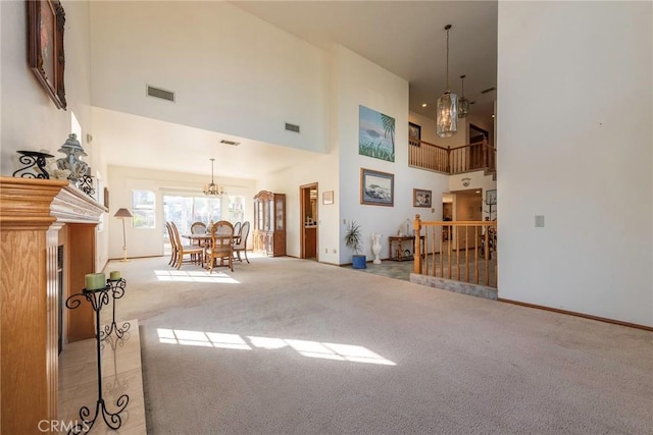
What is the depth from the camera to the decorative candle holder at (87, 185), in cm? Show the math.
Edge pixels: (90, 174), (90, 196)
Actual size across the view ≈ 21.7 cm
Size in pixels = 196 − 174 = 22 px
Focal length ≈ 260 px
Distance from the camera = focal length × actual size ÷ size in pixels = 260 × 21.7 ÷ 22 = 256.5 cm
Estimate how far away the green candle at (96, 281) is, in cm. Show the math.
Edge pixels: (84, 281), (106, 281)
Actual size across the view ≈ 11.2 cm
Size in pixels = 106 − 84 = 22 px
Distance from the camera = focal length × actual size ÷ size in pixels = 260 × 11.2 ÷ 22 = 132.4 cm
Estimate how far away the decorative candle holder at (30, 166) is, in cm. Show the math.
Edge pixels: (12, 174), (49, 174)
Actual size across the view ≈ 19.7 cm
Size in pixels = 49 − 12 = 37 px
Distance from the camera = focal length × actual size ÷ size in pixels = 260 × 19.7 ÷ 37 = 138.4 cm
